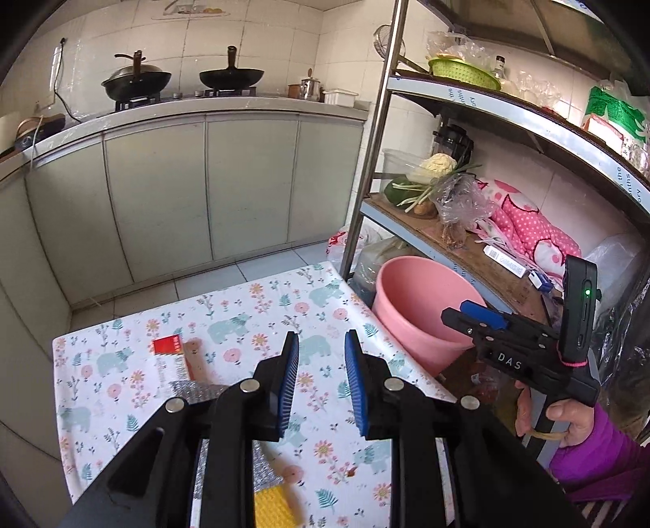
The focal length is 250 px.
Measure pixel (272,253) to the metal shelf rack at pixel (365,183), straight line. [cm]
Close to 73.4 cm.
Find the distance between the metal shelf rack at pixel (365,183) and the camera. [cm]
It's roughly 70.8 cm from the lens.
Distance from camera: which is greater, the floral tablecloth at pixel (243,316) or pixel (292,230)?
pixel (292,230)
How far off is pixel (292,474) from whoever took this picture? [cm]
I'd estimate 19.6 cm.
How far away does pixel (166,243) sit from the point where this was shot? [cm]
About 89.3 cm.
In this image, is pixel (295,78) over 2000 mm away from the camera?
no
